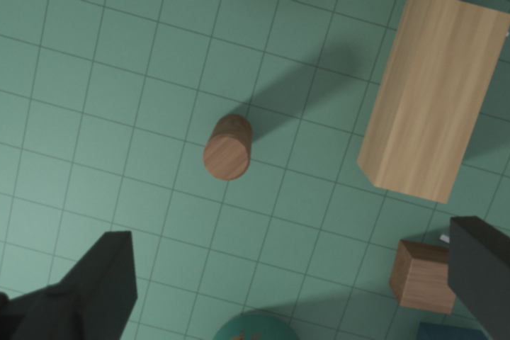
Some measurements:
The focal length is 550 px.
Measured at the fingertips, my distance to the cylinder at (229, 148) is 134 mm.
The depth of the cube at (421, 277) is 335 mm.
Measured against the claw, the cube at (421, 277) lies right.
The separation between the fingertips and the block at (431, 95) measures 174 mm.
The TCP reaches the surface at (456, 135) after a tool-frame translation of 100 mm right, 9 mm up and 148 mm forward.
